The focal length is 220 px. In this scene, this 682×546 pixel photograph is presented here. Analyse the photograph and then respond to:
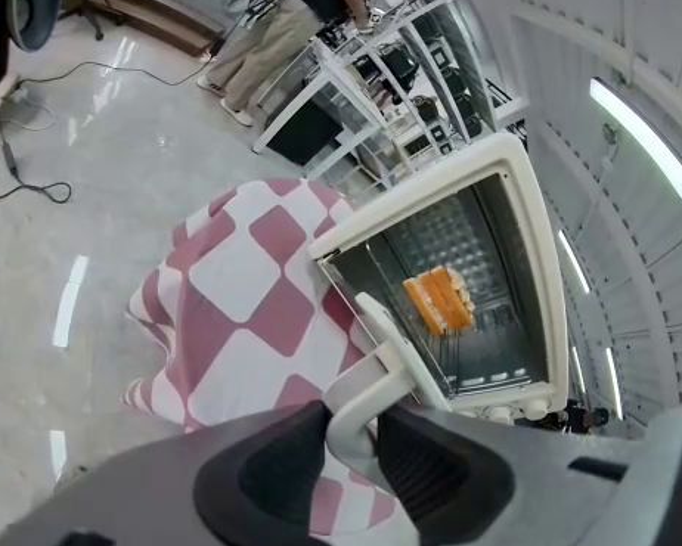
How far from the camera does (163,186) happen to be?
0.846m

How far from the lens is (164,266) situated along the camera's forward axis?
0.202 m

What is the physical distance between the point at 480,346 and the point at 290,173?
1682 mm

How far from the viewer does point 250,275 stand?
22.7 centimetres

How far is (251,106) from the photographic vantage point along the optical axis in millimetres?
1580

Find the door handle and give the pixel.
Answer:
(375,363)

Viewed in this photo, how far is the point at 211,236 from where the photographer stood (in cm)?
20.8

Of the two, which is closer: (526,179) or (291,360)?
(526,179)

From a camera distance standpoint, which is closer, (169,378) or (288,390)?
(169,378)

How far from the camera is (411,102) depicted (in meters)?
2.039

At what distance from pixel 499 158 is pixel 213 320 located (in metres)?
0.284

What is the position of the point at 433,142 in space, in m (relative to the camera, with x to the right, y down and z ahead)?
(1.167, -1.714, 2.553)

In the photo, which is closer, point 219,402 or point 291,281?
point 219,402

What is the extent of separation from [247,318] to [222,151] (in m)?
1.408

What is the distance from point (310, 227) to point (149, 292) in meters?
0.235

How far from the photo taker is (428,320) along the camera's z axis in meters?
0.313

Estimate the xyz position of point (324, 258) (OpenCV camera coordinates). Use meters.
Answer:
(-0.021, -0.018, 0.279)

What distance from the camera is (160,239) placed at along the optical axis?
2.554ft
